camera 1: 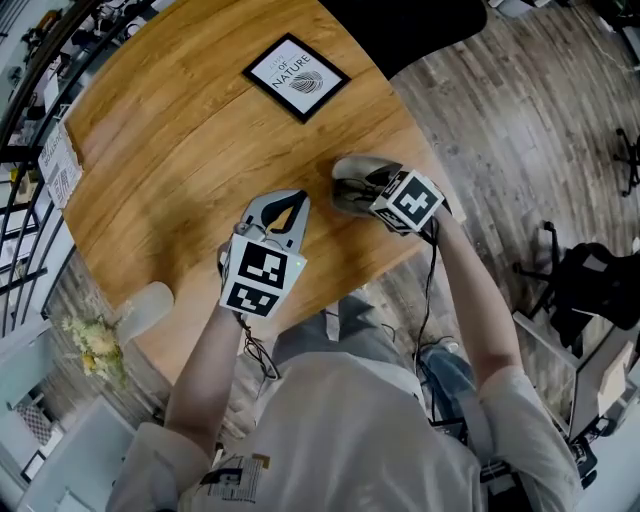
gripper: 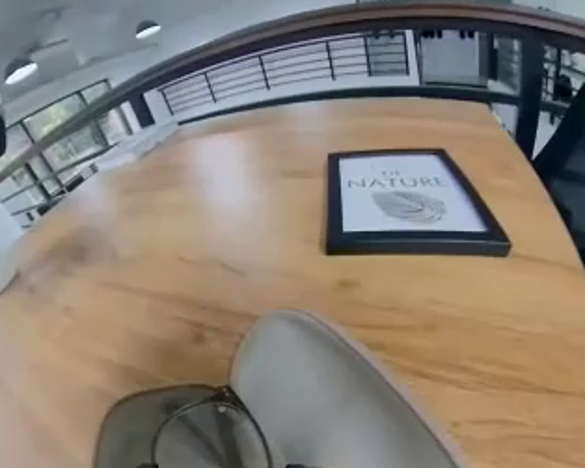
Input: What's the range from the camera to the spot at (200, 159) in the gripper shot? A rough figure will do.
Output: 58 centimeters
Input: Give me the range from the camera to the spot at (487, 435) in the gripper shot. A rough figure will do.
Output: 12 centimeters
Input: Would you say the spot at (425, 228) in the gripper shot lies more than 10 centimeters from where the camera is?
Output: Yes
